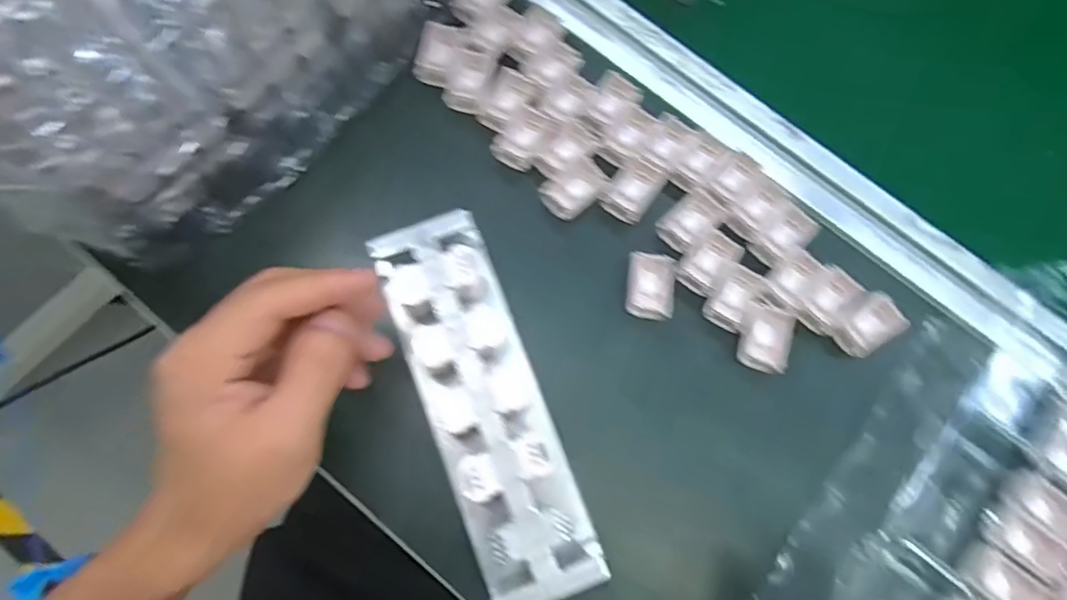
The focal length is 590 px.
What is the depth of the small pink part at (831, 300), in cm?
33.6
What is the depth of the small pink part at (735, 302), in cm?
33.9
